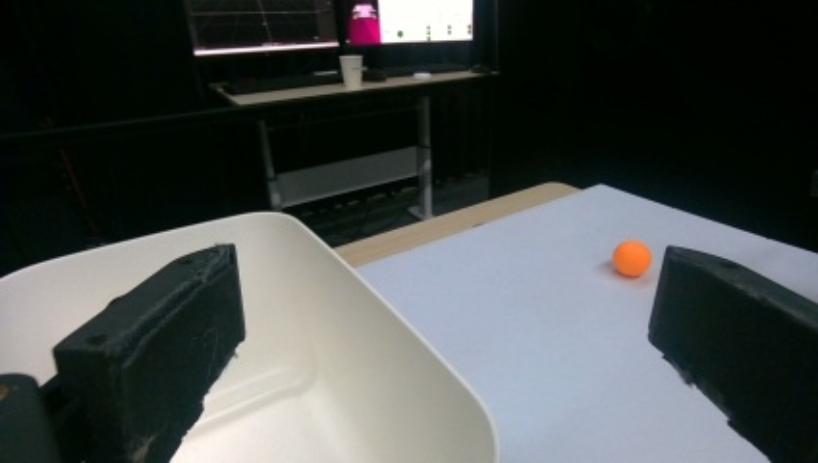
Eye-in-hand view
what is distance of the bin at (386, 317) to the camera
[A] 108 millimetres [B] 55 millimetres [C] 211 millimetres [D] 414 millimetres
[C]
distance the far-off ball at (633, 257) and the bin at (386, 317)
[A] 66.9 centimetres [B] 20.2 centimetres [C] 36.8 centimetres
[C]
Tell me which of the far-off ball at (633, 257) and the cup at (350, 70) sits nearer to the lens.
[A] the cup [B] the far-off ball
[B]
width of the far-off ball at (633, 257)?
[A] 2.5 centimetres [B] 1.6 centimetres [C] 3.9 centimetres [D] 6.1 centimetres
[C]
